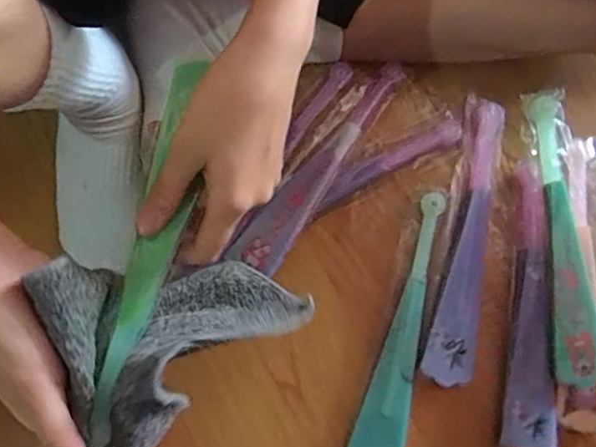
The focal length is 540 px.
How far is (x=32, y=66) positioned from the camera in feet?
0.987

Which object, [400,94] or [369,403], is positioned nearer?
[369,403]

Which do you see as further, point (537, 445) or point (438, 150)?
point (438, 150)

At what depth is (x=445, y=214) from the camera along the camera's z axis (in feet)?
1.489

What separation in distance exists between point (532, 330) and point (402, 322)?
0.103 m

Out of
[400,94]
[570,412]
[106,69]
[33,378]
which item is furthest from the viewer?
[400,94]

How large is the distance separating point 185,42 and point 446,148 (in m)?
0.241

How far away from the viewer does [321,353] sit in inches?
17.95

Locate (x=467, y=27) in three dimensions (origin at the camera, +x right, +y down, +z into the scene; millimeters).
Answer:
(138, -160, 436)

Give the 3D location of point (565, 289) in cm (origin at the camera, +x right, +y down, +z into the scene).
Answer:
(21.4, 5.2, 43.5)

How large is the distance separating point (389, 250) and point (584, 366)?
176 mm

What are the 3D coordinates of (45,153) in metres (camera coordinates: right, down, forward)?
(-0.232, -0.066, 0.502)

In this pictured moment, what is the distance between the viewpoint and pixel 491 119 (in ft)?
1.529

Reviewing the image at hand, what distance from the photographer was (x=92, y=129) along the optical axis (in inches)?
16.65

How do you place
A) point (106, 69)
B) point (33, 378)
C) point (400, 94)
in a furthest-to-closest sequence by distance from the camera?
point (400, 94) → point (106, 69) → point (33, 378)

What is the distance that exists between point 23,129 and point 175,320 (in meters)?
0.268

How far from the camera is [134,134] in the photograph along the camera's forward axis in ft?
1.434

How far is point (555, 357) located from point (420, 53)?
274 millimetres

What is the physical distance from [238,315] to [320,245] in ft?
0.464

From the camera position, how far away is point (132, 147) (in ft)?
1.431

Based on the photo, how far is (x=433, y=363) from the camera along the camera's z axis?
44.4 cm

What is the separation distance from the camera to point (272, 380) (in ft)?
1.490

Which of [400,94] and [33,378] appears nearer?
[33,378]
